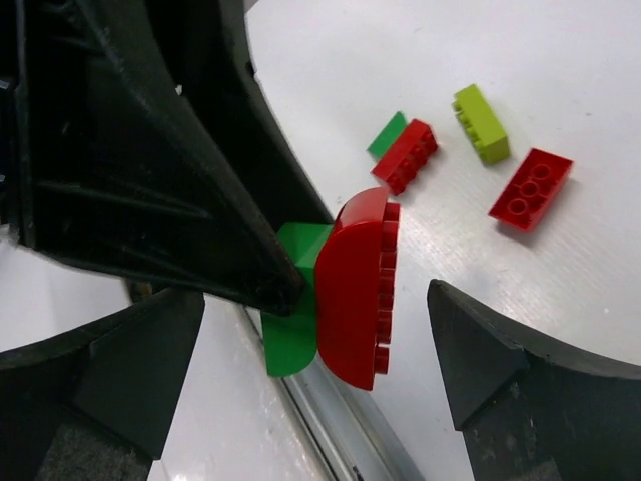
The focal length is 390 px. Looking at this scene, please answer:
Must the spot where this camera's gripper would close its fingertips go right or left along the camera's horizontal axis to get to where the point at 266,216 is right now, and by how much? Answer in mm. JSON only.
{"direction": "left", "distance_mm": 18}

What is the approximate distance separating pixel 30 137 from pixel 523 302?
29.5cm

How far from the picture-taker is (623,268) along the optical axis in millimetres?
264

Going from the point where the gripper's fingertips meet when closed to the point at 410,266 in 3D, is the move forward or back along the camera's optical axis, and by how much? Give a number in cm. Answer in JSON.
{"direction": "forward", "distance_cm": 18.7}

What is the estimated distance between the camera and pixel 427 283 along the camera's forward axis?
0.32 m

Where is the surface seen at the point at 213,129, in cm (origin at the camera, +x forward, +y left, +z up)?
(14.9, 4.4, 4.1)

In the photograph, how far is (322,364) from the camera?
34.7 cm

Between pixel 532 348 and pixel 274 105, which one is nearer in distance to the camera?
pixel 532 348

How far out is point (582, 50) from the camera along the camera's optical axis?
331mm

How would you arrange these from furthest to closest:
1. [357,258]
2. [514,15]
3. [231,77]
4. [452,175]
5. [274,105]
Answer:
[274,105], [514,15], [452,175], [231,77], [357,258]

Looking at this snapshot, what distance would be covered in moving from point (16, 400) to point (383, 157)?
31.9 centimetres

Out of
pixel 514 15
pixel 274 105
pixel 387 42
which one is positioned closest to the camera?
pixel 514 15

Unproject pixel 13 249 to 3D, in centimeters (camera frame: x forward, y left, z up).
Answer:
(68.6, 55.8, -2.0)

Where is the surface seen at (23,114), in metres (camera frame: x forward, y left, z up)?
(0.100, 0.079, 0.032)

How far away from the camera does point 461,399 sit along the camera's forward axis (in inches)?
4.39

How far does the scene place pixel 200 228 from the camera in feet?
0.38

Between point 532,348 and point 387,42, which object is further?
point 387,42

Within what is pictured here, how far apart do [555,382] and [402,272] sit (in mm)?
273

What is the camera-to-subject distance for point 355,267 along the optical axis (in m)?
0.11

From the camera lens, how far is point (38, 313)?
22.68 inches

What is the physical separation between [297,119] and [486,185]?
0.24m

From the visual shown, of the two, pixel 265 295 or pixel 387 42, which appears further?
pixel 387 42

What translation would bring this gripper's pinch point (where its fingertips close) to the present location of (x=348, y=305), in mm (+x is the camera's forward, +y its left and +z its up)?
(-29, -12, -2)

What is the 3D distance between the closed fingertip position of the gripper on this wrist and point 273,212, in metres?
0.03

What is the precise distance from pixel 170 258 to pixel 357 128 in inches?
12.96

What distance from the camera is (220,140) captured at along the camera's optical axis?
0.491ft

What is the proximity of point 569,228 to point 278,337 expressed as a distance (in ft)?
0.83
